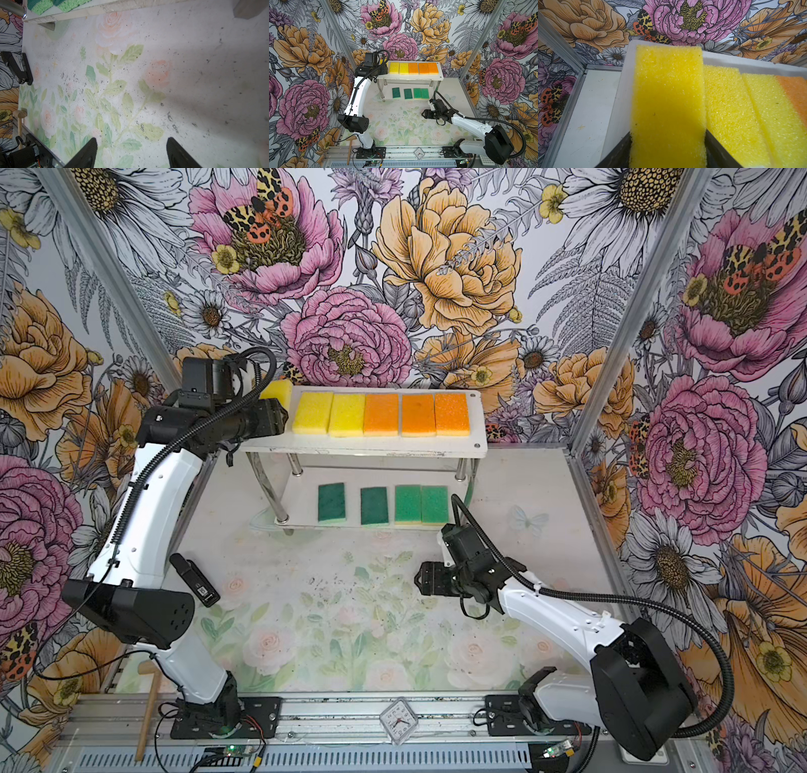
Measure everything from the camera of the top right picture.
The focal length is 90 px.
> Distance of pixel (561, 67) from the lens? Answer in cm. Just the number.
40.4
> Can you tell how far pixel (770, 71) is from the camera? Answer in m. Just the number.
0.199
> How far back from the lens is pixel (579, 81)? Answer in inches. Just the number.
18.5
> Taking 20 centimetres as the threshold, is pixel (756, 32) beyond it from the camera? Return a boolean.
True
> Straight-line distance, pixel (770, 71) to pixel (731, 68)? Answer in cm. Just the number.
12.6
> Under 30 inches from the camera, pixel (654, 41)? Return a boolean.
True
